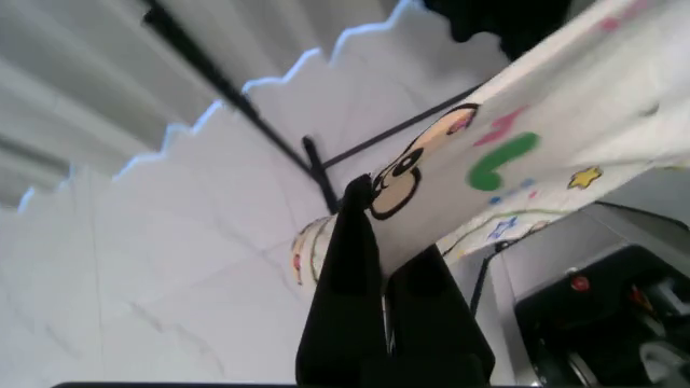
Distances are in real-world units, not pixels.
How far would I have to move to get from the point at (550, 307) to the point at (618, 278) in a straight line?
0.5 ft
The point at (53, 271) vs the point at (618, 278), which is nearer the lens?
the point at (618, 278)
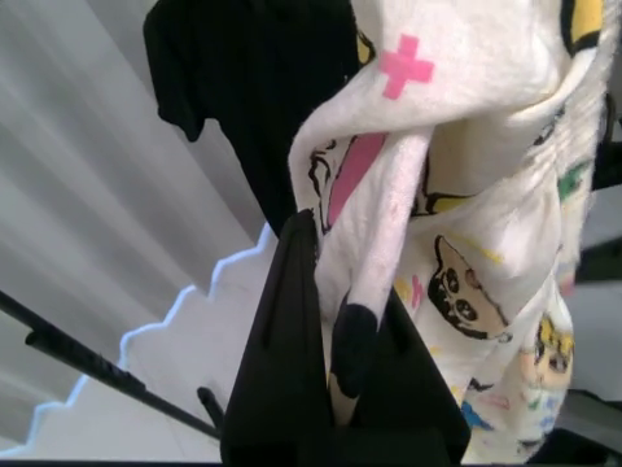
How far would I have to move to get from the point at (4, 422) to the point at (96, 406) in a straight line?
0.9 ft
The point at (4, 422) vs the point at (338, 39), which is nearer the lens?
the point at (338, 39)
